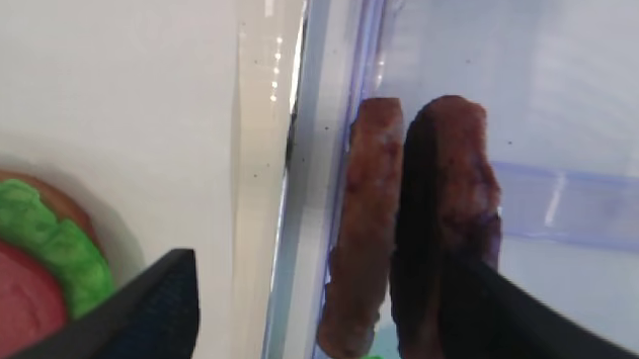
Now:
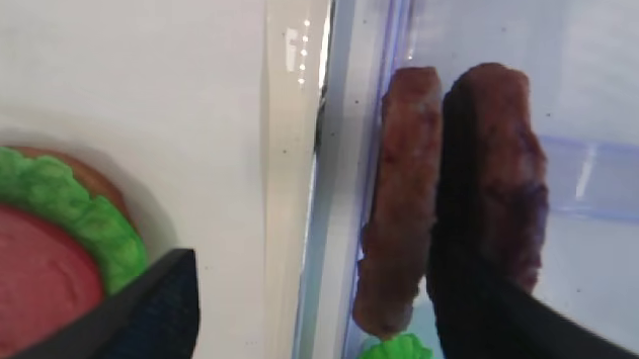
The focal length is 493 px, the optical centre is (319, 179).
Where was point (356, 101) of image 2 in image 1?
[326, 128]
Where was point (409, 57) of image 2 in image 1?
[377, 87]
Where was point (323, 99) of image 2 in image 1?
[293, 125]
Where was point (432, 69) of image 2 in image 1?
[396, 100]
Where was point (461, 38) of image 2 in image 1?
[425, 71]
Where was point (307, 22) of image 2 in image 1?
[278, 55]
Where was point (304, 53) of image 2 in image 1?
[275, 85]
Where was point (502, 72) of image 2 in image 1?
[462, 105]
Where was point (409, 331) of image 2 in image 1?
[374, 354]
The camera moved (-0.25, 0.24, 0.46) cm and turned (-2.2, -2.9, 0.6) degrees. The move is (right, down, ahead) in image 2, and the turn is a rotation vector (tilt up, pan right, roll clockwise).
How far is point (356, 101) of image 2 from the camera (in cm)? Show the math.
Same point in image 1: (326, 128)
Lens distortion: small
With the camera's turn undone = (326, 128) rotated by (2.2, 2.9, -0.6) degrees = (350, 108)
Parallax in y = 108 - 101 = 7 px, too small to triangulate
Depth ≈ 20.8 cm
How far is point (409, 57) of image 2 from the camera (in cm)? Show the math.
Same point in image 1: (377, 87)
Lens distortion: small
With the camera's turn undone = (377, 87) rotated by (2.2, 2.9, -0.6) degrees = (402, 66)
Parallax in y = 66 - 57 = 9 px, too small to triangulate
Depth ≈ 20.2 cm
